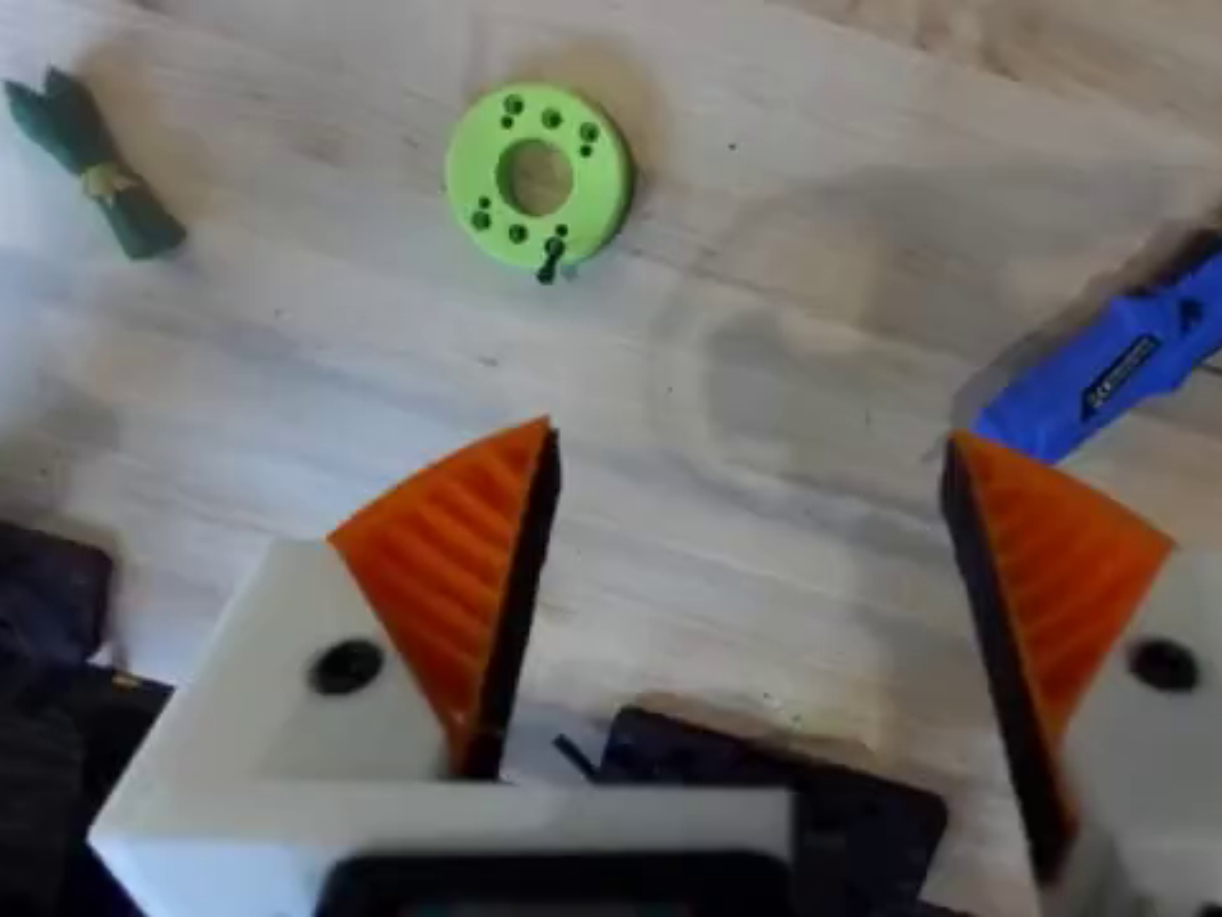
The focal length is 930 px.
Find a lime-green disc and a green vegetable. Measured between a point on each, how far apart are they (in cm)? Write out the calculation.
Lime-green disc: at (538, 179), depth ≈ 47.0 cm
Green vegetable: at (95, 159), depth ≈ 46.3 cm
Offset across the image ≈ 22.0 cm
Depth offset = 47.0 − 46.3 = 0.7 cm
Straight-line distance = √(offset across the image² + depth offset²) = √(22.0² + 0.7²) = 22.0 cm
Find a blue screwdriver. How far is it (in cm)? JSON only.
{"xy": [1157, 334], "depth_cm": 44.1}
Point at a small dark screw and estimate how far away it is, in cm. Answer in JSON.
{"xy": [551, 253], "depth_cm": 46.2}
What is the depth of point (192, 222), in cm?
48.4
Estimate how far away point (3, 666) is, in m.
0.528
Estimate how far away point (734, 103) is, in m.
0.462
